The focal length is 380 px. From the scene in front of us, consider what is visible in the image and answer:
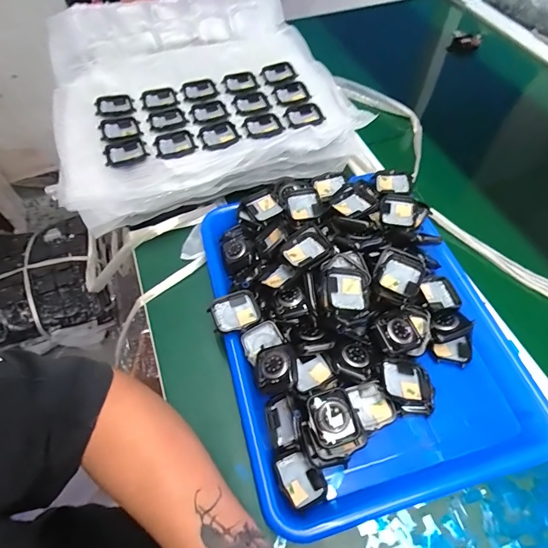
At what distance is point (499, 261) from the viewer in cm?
42.5

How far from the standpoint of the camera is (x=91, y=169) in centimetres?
42.4

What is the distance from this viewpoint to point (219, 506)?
259 mm

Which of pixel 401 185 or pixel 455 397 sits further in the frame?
pixel 401 185

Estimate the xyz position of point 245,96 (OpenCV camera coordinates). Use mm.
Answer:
(-39, -239, 505)

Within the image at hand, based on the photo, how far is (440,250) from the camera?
394mm

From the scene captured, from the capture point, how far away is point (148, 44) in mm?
575

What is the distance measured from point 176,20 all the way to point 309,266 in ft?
1.57

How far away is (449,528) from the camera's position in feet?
0.96

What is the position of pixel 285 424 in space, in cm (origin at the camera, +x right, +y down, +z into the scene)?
(1.0, 13.3, 33.2)

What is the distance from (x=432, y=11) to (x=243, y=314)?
906 mm

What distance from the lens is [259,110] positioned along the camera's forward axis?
0.48 metres

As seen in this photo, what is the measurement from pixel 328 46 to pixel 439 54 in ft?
0.86

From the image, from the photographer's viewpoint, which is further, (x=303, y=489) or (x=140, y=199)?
(x=140, y=199)

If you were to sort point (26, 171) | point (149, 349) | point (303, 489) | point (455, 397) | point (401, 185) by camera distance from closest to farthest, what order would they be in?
point (303, 489), point (455, 397), point (401, 185), point (149, 349), point (26, 171)

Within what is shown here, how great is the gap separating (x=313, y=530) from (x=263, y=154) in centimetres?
35.9

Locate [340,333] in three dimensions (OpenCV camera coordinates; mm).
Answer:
(61, 54, 344)

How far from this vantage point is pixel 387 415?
32.6cm

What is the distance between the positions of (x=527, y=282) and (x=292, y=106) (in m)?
0.35

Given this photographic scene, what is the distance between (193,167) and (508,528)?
1.441 ft

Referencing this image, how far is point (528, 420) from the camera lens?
315 mm

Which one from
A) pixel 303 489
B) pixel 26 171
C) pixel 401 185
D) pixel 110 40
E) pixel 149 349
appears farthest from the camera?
pixel 26 171
